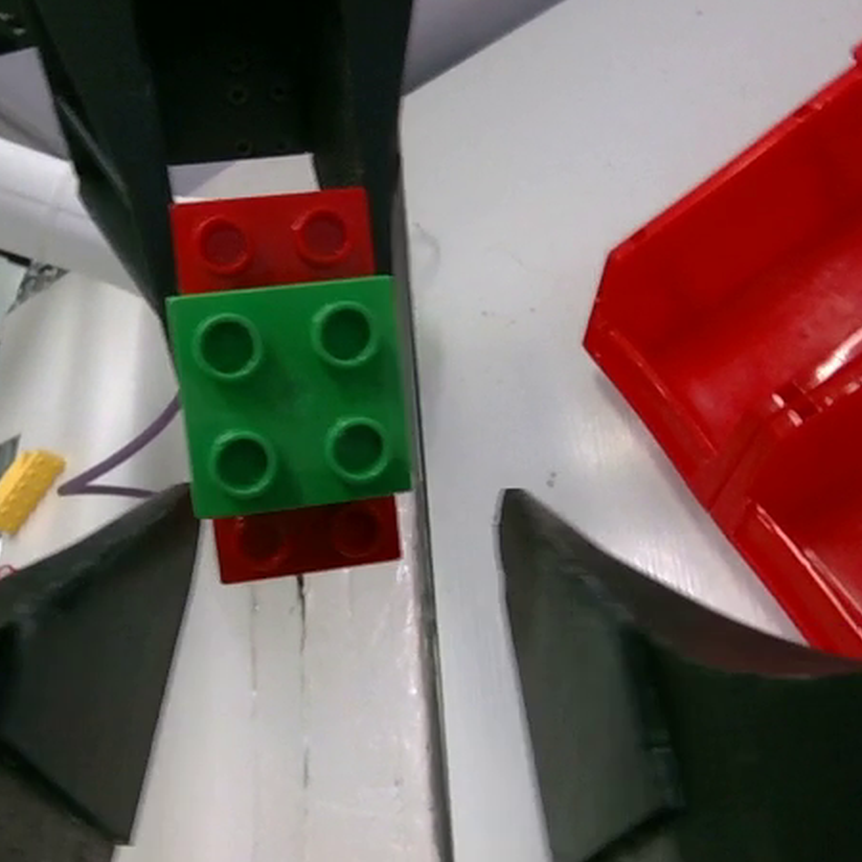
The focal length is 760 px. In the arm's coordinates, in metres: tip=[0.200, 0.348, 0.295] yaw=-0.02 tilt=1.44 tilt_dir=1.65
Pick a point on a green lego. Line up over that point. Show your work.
Green lego: pixel (292, 393)
Where the gripper would land: (700, 701)
Offset right in the picture ≈ 0.020 m, ignoring height (the point only appears left of the landing spot because of the viewpoint)
Offset up in the picture ≈ -0.003 m
Picture right, in the arm's axes = (cos(yaw), sin(yaw)) = (cos(-0.02), sin(-0.02)) = (1.000, -0.020)
Picture up, in the arm's axes = (-sin(yaw), cos(yaw)) = (0.020, 1.000)
Move = offset right · picture right + offset up · picture up = 0.020 · (1.000, -0.020) + (-0.003) · (0.020, 1.000) = (0.020, -0.003) m
New position = tip + move = (0.200, 0.348) + (0.020, -0.003) = (0.220, 0.345) m
Distance to move = √(0.020² + (-0.003)²) = 0.02022 m
Lined up to begin with (within 0.02 m)? 0.02022 ≥ 0.02, so no
